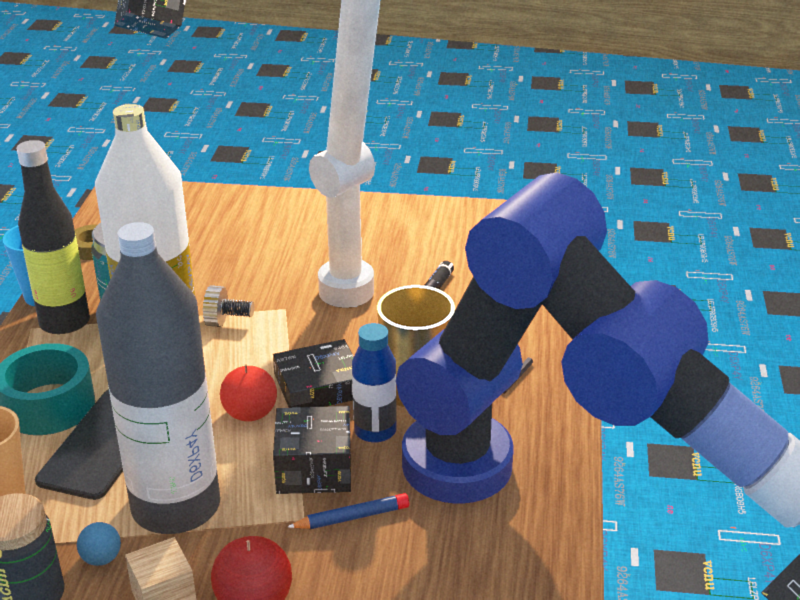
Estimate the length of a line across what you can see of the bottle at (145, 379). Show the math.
Physical size ≈ 8.5 cm
Endpoints: (108, 386), (204, 370)
Size in pixels = √((204 − 108)² + (386 − 370)²) = 97 px
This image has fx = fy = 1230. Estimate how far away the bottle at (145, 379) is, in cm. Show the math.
Depth = focal length × physical size / size in pixels = 1230 × 8.5 / 97 = 107.8 cm
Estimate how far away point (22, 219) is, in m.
1.375
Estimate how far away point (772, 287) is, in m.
2.853
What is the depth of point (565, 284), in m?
1.001
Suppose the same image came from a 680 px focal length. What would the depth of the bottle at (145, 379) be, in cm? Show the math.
Depth = focal length × physical size / size in pixels = 680 × 8.5 / 97 = 59.6 cm
